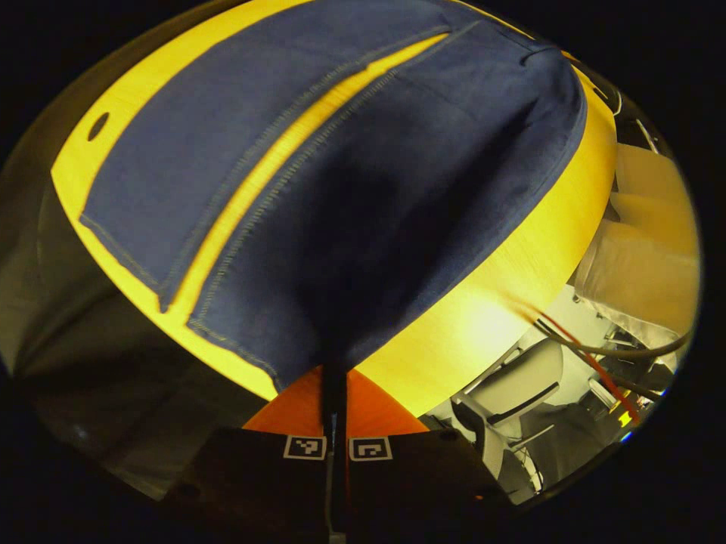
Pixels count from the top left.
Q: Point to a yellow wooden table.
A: 506,295
